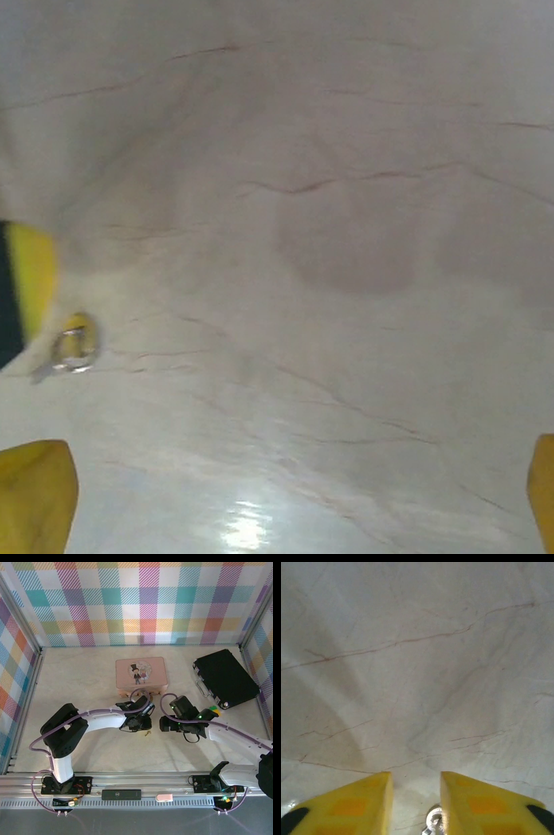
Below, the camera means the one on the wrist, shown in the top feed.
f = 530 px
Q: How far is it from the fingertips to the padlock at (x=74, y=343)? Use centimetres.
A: The padlock at (x=74, y=343) is 12.7 cm away.
